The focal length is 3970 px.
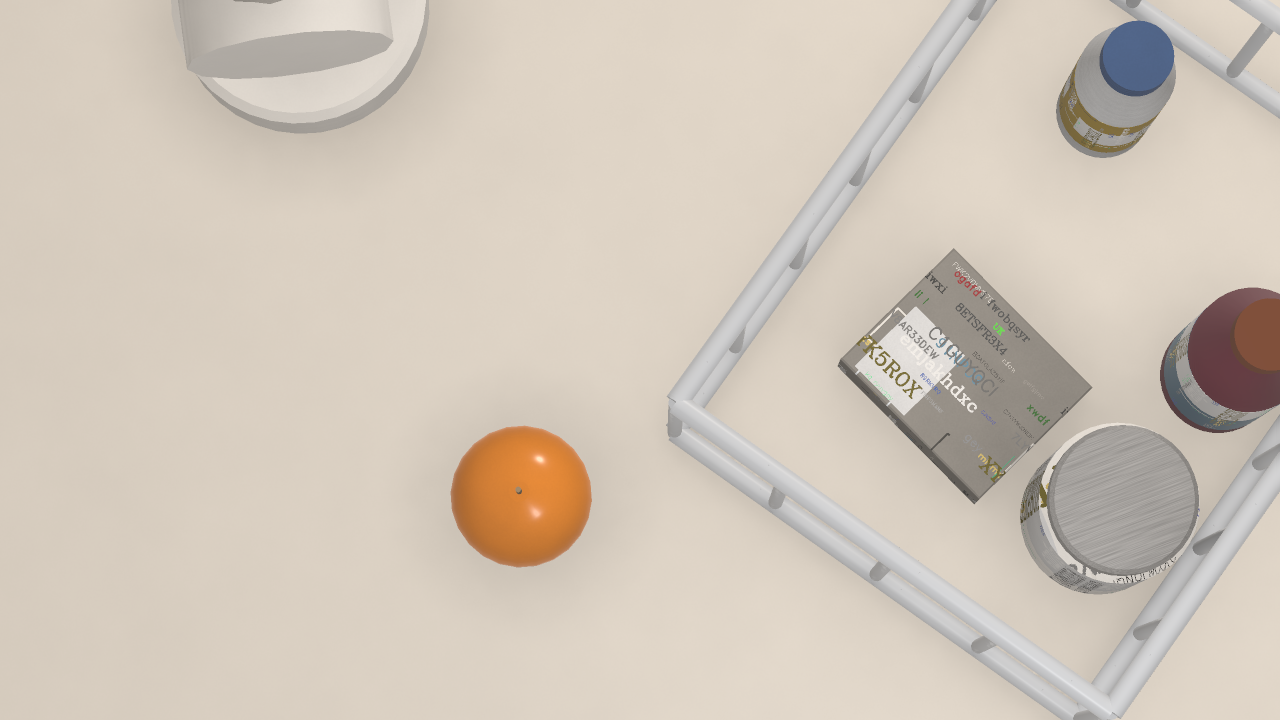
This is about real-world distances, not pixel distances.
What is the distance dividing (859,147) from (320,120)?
0.258 meters

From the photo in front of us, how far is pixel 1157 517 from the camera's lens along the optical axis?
166.4cm

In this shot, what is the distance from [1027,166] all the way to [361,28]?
0.334 m

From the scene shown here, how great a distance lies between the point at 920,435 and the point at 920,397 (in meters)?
0.017

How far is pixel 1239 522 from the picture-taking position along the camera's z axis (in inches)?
64.57

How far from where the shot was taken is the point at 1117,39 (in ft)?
5.458

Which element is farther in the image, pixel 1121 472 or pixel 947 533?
pixel 947 533

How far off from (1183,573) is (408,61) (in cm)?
41.3

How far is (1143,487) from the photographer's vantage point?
166.5 cm

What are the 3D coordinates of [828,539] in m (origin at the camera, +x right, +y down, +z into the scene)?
(0.084, 0.080, 1.764)

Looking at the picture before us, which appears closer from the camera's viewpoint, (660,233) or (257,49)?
(257,49)

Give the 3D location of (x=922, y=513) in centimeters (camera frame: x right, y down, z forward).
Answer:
(12.6, 6.9, 177.7)

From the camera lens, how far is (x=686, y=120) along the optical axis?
1.797m

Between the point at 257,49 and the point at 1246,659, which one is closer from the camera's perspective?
the point at 257,49

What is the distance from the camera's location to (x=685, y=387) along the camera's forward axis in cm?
164.7

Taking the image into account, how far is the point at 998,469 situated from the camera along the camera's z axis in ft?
5.734

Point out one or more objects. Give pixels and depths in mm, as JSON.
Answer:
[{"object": "bottle", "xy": [1226, 362], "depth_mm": 1652}, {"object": "jar", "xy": [1110, 509], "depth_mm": 1664}]

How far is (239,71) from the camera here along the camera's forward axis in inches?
66.18
